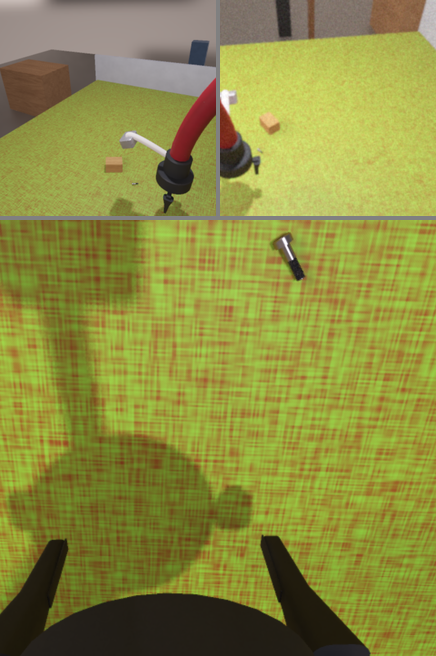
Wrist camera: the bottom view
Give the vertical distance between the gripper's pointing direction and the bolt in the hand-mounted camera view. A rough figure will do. Nudge it 10 cm up.
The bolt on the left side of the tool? no
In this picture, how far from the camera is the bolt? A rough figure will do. 16 cm or so.
